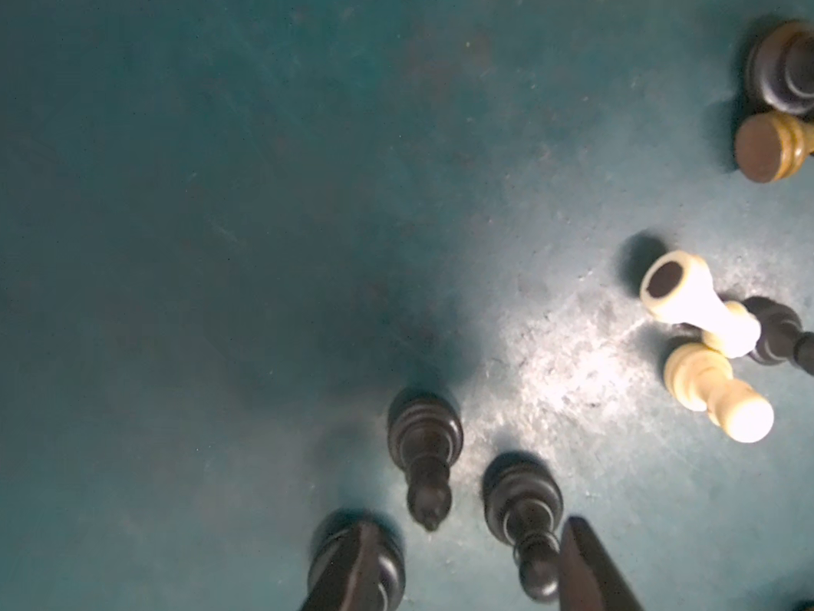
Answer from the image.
How far forward is the dark pawn seen at (x=788, y=343), measured from the fingertips along where the gripper points?
0.044 m.

How far forward is the black pawn seen at (x=424, y=429), measured from the fingertips along where the gripper points?
0.033 m.

Vertical misalignment, gripper frame, to the dark pawn seen at (x=788, y=343): how much and which way?
0.015 m up.

Would you say the dark pawn seen at (x=788, y=343) is left or right of the gripper?
Right.

is the gripper right of the black pawn seen at (x=424, y=429)
Answer yes or no.
Yes.

